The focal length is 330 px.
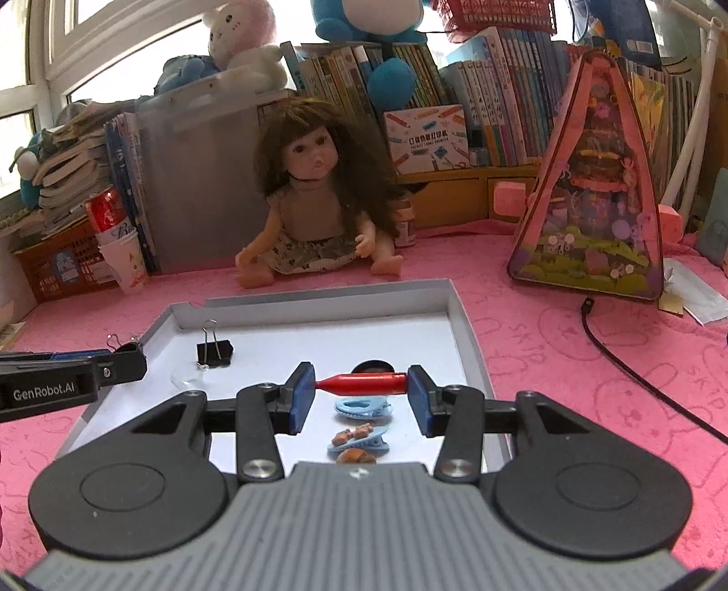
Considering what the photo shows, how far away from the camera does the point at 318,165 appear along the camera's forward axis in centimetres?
38.5

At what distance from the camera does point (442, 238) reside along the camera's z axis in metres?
0.48

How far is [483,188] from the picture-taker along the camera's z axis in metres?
0.47

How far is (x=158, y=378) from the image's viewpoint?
0.28 meters

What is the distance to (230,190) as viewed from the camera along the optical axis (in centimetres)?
48.9

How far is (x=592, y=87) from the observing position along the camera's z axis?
0.21 m

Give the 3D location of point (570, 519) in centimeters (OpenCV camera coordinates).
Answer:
(3.4, 3.7, 3.7)

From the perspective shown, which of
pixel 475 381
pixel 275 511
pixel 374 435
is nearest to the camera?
pixel 275 511

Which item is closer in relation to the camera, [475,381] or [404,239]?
[475,381]

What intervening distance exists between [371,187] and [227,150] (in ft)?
0.80

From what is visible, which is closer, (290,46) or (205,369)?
(205,369)

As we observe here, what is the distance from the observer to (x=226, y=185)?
0.49 m

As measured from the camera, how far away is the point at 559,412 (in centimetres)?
7.3

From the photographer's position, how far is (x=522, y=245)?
322 millimetres

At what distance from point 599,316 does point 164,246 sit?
0.62 meters

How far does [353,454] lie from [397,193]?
1.122 feet

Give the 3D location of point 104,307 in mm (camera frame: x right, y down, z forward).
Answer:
(-434, 30, 457)

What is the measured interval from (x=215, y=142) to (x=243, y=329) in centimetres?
31.9

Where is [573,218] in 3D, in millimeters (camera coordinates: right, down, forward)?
(215, -71, 288)

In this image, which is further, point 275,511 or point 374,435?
point 374,435

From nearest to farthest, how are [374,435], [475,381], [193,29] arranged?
[374,435], [475,381], [193,29]

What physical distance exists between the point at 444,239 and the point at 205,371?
1.181ft

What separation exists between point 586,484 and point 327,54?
0.58m
